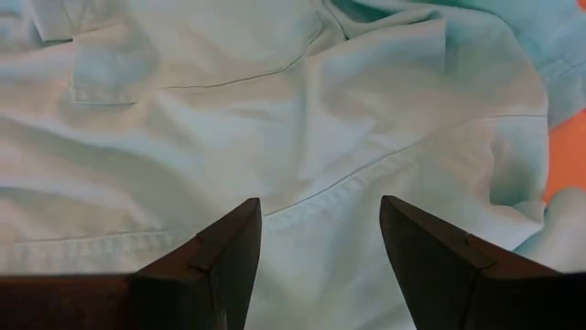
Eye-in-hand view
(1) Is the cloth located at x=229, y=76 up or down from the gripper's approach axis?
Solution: up
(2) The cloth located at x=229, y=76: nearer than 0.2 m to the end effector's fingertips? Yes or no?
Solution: yes
